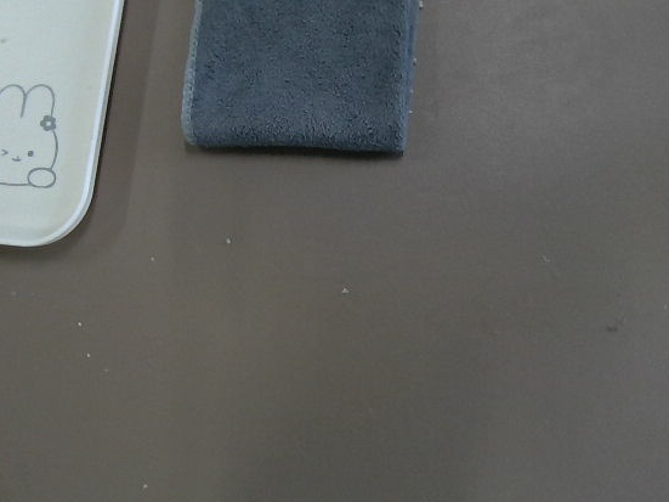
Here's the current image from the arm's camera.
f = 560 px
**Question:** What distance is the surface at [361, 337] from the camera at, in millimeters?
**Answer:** About 291 mm from the camera.

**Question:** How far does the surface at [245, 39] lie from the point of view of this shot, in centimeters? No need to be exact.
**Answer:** Depth: 31 cm.

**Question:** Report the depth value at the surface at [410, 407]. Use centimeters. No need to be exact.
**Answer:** Its depth is about 28 cm.

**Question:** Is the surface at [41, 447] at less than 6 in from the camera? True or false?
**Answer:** False.

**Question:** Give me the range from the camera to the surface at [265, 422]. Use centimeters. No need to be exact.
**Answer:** Looks like 29 cm.

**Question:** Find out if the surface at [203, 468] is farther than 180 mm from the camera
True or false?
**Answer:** True.

